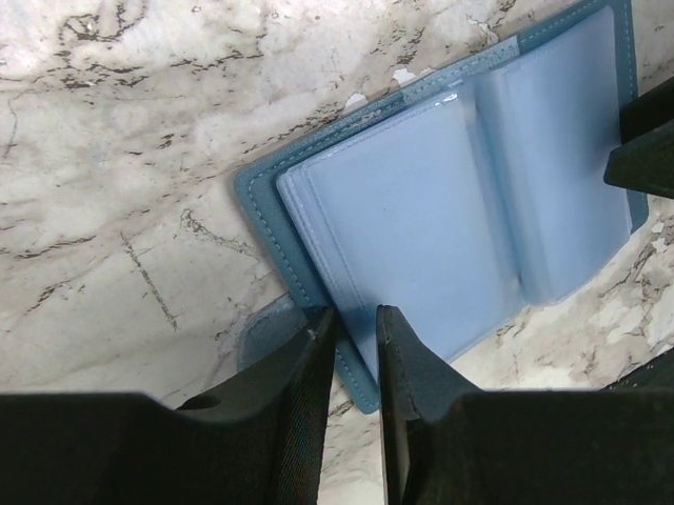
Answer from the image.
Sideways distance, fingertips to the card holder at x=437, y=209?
right by 2.7 centimetres
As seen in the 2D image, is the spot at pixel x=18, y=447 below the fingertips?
yes
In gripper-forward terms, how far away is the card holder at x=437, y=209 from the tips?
3.0 centimetres
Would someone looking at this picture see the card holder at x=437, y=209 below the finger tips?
no
